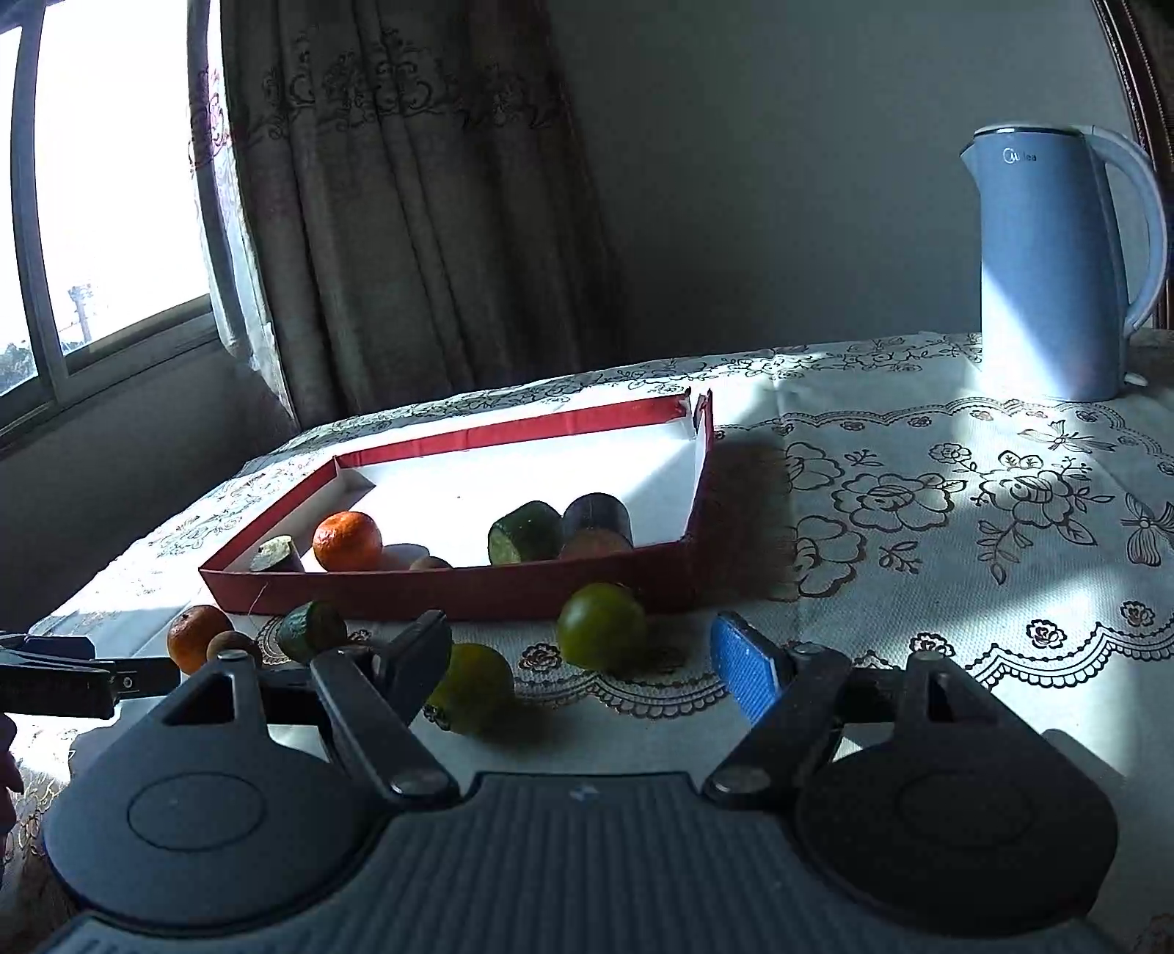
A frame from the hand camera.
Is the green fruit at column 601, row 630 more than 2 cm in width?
Yes
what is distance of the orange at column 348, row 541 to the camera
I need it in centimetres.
30.7 cm
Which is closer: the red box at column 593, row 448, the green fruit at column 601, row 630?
The green fruit
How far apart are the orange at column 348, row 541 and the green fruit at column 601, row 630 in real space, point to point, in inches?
7.2 in
